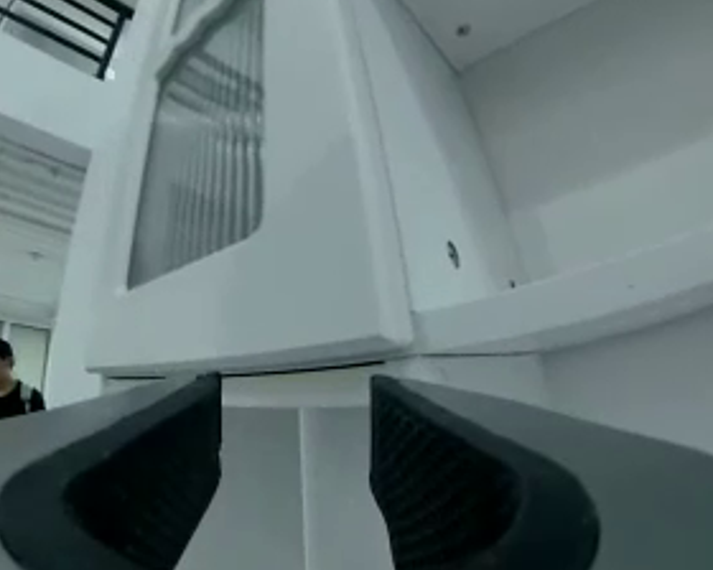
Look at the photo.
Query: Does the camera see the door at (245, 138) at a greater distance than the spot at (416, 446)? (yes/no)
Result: Yes.
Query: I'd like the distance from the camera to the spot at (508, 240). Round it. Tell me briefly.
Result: Approximately 0.33 m.
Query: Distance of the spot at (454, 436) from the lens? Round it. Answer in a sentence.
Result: The depth is 0.09 m.
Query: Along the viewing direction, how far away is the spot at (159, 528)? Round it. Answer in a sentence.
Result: The spot at (159, 528) sits about 0.08 m away.
